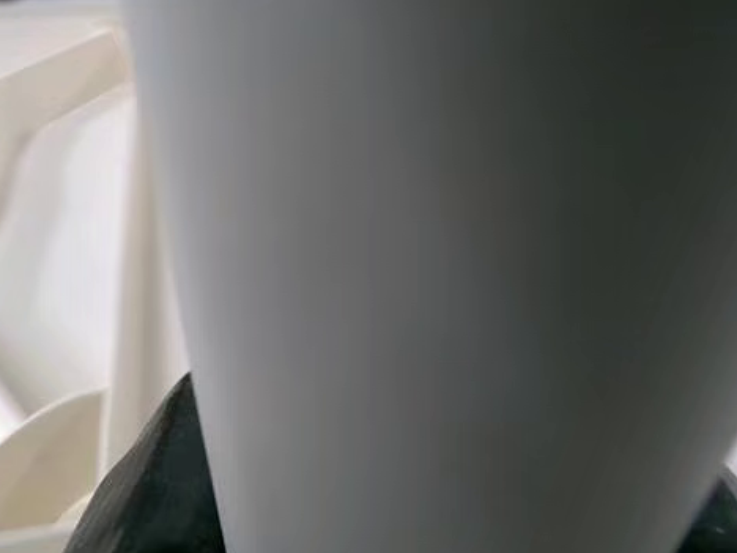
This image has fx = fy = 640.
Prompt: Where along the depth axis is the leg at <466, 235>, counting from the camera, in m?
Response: 0.047

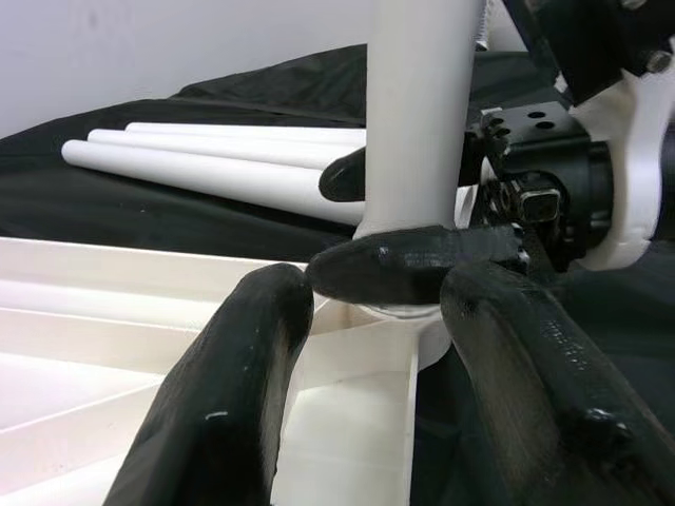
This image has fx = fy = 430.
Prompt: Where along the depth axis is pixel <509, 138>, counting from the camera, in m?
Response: 0.143

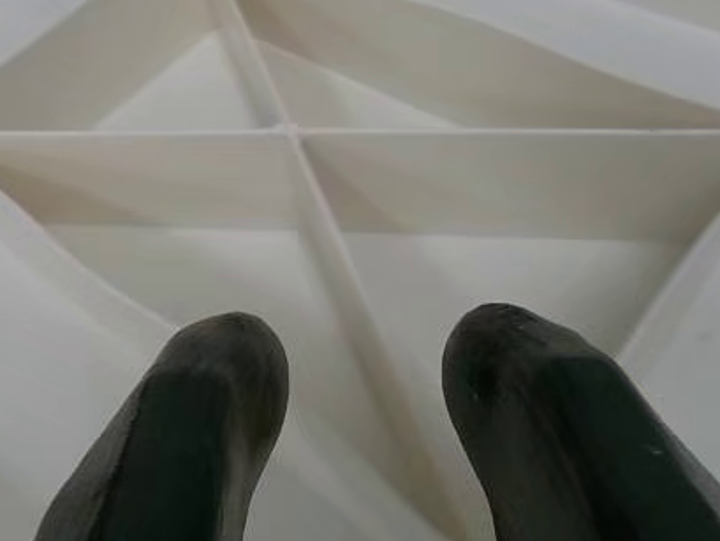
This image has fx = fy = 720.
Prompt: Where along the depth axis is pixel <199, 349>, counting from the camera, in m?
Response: 0.080

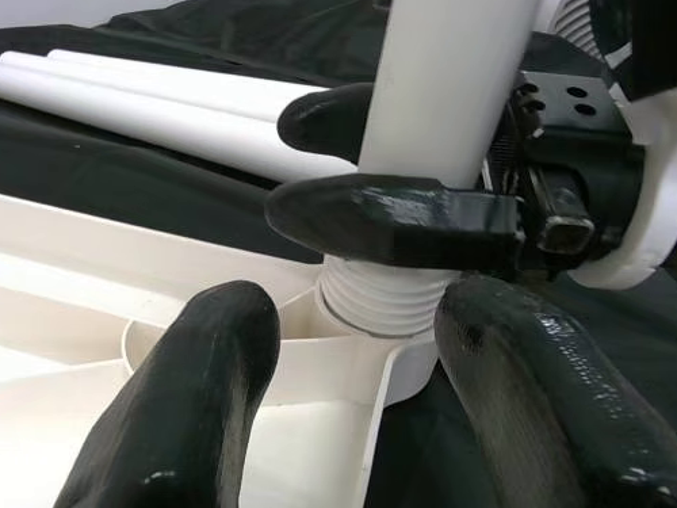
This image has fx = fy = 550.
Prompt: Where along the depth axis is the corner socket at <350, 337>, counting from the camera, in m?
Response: 0.178

